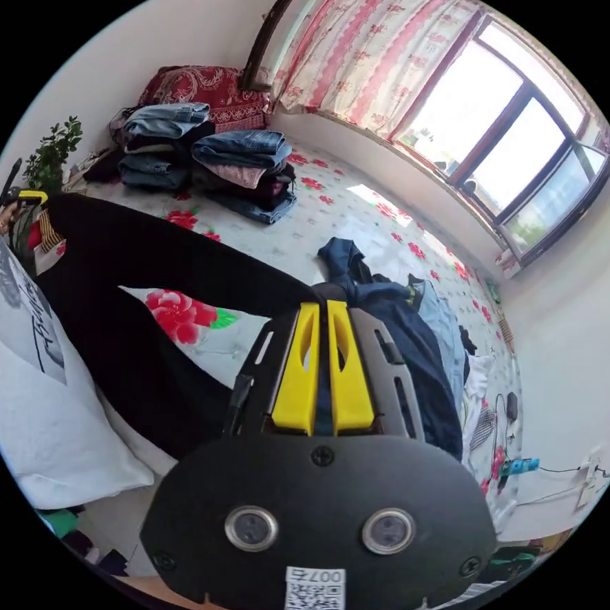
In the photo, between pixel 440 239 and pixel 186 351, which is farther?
pixel 440 239

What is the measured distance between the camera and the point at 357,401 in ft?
0.204

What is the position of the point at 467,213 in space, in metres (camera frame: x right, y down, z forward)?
(1.271, -0.733, 1.090)

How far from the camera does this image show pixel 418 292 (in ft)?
2.225

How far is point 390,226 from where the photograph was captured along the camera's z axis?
1.026 meters

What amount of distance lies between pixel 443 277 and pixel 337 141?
131.9 centimetres

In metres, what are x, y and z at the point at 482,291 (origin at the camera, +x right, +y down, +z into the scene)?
(1.418, -0.114, 1.143)

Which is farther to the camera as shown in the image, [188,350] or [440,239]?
[440,239]

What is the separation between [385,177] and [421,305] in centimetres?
122.6

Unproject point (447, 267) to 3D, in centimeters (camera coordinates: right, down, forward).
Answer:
(95.3, -25.6, 106.3)

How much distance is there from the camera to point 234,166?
0.538 meters

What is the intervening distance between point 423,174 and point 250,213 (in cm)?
133.2

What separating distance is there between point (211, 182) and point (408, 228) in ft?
3.811

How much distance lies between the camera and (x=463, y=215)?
1124 mm

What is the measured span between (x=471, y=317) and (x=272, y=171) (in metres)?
1.258

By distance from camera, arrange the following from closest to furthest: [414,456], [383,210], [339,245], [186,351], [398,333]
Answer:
[414,456] < [186,351] < [398,333] < [339,245] < [383,210]

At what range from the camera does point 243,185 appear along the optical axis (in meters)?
0.564

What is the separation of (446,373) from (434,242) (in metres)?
1.117

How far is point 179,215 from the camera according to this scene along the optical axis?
578 mm

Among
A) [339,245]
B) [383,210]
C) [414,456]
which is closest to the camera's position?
[414,456]

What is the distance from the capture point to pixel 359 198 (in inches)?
42.26

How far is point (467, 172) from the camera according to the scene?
40.01 inches

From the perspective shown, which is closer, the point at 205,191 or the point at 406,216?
the point at 205,191
